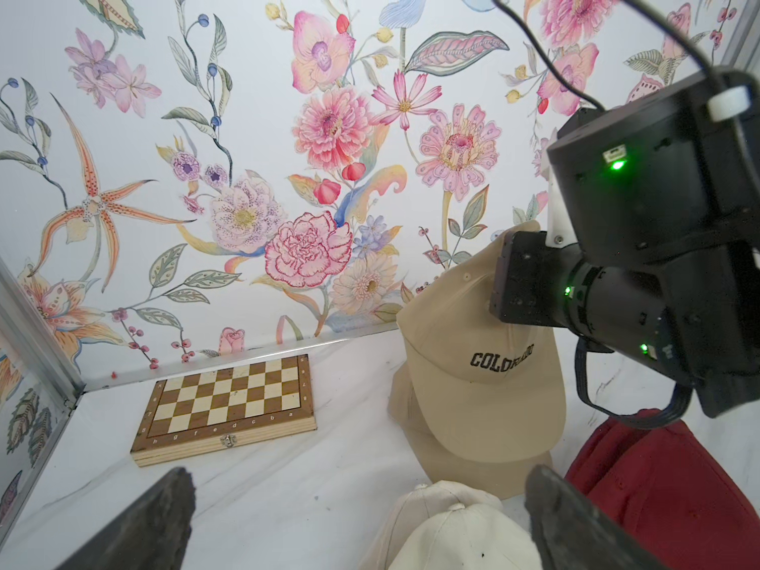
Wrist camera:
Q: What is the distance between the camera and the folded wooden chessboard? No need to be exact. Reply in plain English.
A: Looks like 48 cm.
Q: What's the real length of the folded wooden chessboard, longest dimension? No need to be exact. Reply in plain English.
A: Maybe 24 cm.
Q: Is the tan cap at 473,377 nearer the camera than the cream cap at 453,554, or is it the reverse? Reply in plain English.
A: The cream cap sits closer.
